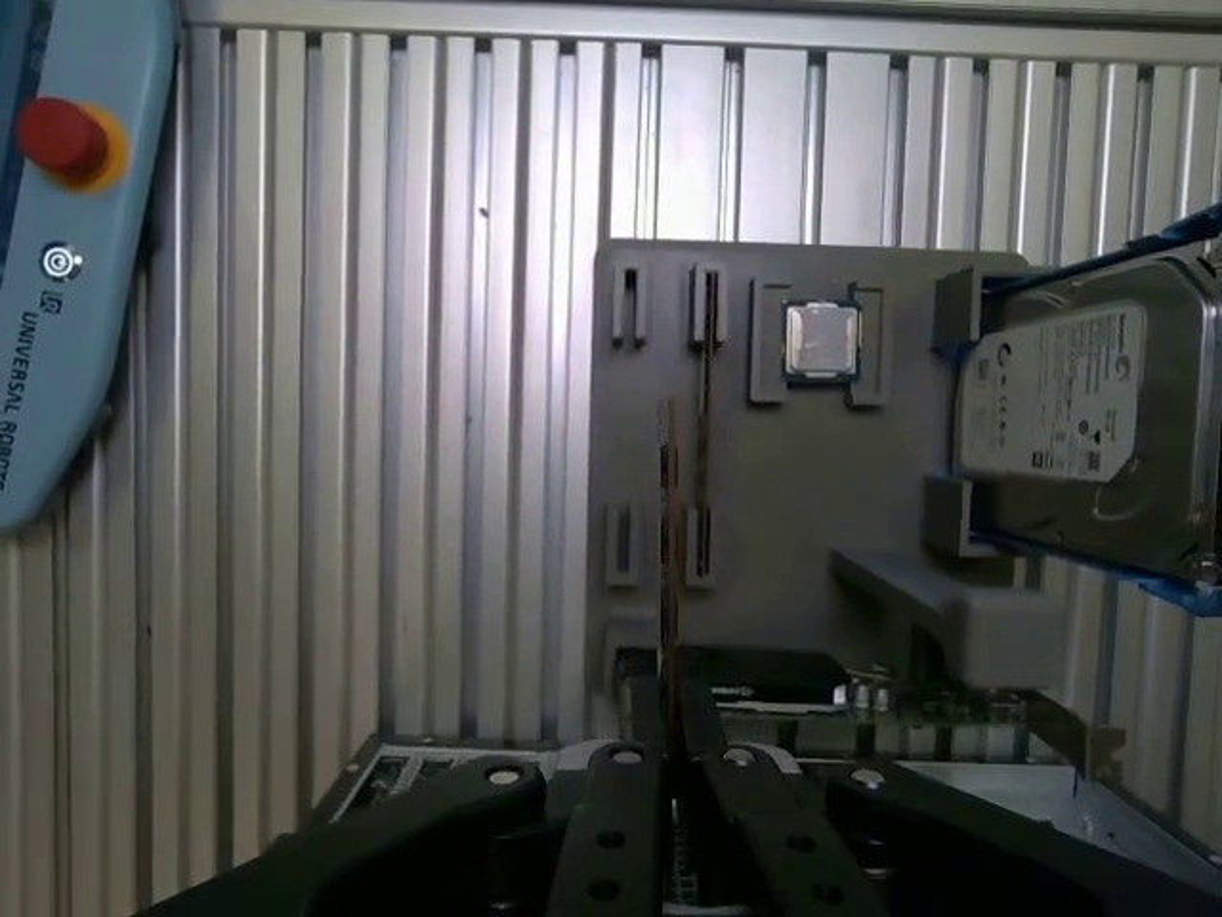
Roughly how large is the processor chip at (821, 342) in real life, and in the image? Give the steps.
True span ≈ 3.5 cm
Edges: (821, 302), (821, 381)
Span in pixels = 381 − 302 = 79 px
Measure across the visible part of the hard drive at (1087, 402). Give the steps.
True span ≈ 9.8 cm
Edges: (1084, 559), (1091, 276)
Span in pixels = √((1091 − 1084)² + (559 − 276)²) = 283 px
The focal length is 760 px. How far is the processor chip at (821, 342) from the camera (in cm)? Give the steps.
Distance from the camera = focal length × true span ÷ span in pixels = 760 × 3.5 ÷ 79 = 33.7 cm
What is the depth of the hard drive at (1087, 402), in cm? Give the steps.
Distance from the camera = focal length × true span ÷ span in pixels = 760 × 9.8 ÷ 283 = 26.3 cm
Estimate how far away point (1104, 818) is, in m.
0.34
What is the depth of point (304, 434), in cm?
36.0
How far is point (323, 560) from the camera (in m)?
0.36
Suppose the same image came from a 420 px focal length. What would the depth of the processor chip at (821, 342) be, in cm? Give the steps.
Distance from the camera = focal length × true span ÷ span in pixels = 420 × 3.5 ÷ 79 = 18.6 cm
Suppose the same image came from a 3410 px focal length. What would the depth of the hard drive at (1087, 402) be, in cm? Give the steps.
Distance from the camera = focal length × true span ÷ span in pixels = 3410 × 9.8 ÷ 283 = 118.1 cm
